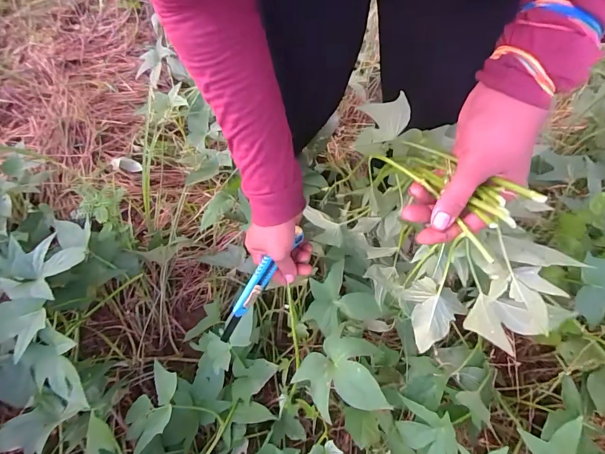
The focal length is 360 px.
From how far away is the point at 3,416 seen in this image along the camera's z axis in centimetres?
60.5

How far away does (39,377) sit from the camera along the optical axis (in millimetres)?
521

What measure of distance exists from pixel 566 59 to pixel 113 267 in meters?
0.65

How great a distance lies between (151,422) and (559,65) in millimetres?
627

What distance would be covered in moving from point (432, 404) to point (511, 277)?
28.9 cm

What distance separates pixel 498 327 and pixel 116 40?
1.11 metres

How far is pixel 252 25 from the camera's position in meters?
0.37

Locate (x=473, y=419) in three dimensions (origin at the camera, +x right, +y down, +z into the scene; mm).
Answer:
(238, 268, 508)

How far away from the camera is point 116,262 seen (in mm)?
623

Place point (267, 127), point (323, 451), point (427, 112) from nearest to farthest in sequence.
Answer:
1. point (267, 127)
2. point (427, 112)
3. point (323, 451)

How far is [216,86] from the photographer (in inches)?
15.02

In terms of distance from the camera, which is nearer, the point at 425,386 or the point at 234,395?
the point at 425,386

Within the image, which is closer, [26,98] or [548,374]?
[548,374]

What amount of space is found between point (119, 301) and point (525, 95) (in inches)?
27.99

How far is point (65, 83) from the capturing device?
87.1cm

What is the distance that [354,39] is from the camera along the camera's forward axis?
48.4 cm

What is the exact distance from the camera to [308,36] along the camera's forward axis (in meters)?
0.46

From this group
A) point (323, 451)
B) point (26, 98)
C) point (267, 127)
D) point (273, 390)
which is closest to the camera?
point (267, 127)

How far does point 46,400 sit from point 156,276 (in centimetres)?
26.1

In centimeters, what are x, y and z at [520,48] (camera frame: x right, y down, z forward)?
(16.7, -13.7, 28.0)

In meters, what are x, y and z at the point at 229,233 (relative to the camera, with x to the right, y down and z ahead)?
(-0.159, 0.014, 0.792)

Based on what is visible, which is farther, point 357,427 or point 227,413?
point 227,413

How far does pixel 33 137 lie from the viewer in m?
0.80
